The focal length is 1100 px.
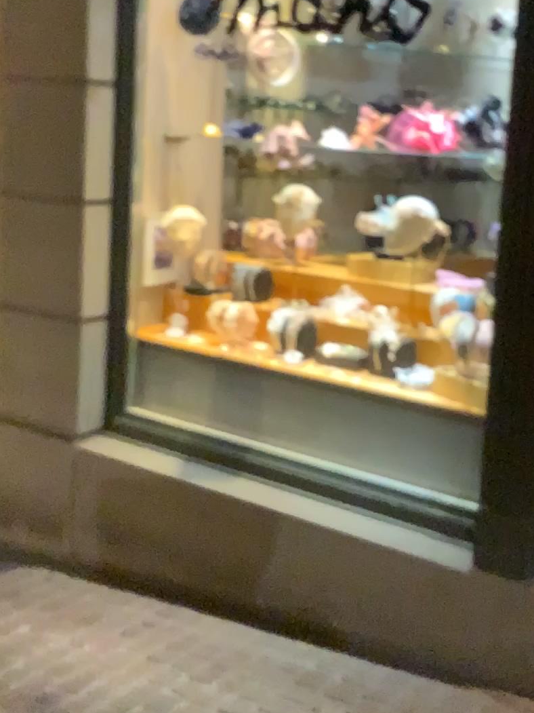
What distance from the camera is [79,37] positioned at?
4220 millimetres

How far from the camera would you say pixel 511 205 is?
3.22 meters

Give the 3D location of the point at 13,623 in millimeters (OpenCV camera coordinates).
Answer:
(-888, 926, 4006)

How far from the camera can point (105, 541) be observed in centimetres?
449

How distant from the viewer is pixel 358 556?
3708 millimetres

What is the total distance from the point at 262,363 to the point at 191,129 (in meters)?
1.17

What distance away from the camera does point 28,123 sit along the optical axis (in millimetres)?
4460

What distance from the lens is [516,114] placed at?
10.3 ft

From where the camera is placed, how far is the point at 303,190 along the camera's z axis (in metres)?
4.75

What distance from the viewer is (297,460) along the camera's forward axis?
417 centimetres

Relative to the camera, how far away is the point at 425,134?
3.95m

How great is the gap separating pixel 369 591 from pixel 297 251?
1.60 metres

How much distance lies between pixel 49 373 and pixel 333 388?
1248mm

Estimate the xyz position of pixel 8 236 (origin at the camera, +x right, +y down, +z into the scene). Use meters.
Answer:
(-1.09, -0.51, 4.63)

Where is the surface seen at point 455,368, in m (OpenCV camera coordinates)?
(0.68, 0.04, 3.93)
